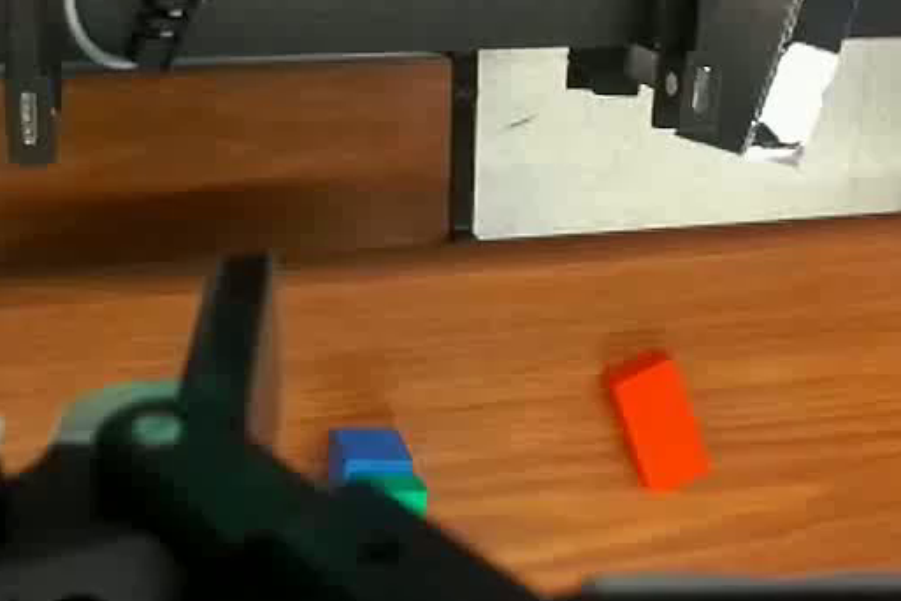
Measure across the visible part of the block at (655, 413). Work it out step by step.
True size: about 6.5 cm
Edge pixels: (636, 358), (681, 486)
Apparent size = sqrt((681 - 636)^2 + (486 - 358)^2) = 136 px
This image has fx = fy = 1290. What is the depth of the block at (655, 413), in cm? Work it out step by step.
Depth = focal length * true size / apparent size = 1290 * 6.5 / 136 = 61.7 cm
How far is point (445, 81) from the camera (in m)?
0.815
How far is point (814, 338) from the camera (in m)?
0.605
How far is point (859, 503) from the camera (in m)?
0.635
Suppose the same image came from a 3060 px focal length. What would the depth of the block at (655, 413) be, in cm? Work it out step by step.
Depth = focal length * true size / apparent size = 3060 * 6.5 / 136 = 146.2 cm
